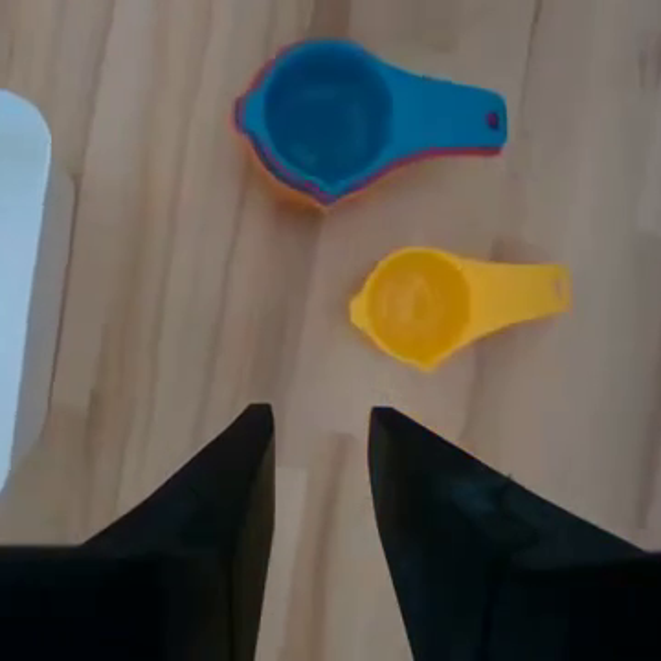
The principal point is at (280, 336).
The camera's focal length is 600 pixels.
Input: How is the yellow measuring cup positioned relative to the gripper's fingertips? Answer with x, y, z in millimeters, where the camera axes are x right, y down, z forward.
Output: (84, -40, 246)
